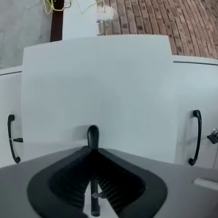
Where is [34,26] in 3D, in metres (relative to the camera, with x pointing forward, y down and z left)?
(0.441, -0.466, 0.416)

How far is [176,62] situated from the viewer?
0.189 m

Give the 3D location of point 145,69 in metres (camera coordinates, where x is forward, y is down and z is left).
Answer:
(0.120, -0.044, -0.043)

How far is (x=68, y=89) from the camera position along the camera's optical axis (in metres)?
0.116

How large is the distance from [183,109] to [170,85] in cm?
10.3

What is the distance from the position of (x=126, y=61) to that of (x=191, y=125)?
7.44 inches

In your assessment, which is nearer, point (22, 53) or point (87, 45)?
point (87, 45)

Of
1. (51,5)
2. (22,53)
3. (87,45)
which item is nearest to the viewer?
(87,45)

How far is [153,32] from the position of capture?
0.707m

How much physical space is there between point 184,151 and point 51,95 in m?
0.258

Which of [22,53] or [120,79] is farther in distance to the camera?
[22,53]

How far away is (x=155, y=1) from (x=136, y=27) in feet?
1.235

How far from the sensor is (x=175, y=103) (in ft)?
0.413

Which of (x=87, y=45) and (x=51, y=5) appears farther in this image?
(x=51, y=5)

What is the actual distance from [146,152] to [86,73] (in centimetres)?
11.5

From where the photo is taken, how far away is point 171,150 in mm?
132

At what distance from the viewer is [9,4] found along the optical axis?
23.0 centimetres

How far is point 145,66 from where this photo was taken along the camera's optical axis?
119mm

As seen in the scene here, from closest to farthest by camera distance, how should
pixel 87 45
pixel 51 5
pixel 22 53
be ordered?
1. pixel 87 45
2. pixel 22 53
3. pixel 51 5

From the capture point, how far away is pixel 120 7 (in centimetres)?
68.0

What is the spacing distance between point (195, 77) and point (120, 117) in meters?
0.189

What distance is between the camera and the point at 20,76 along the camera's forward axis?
0.185 m

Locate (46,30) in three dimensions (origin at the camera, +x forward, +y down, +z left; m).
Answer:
(0.572, -0.538, 0.421)
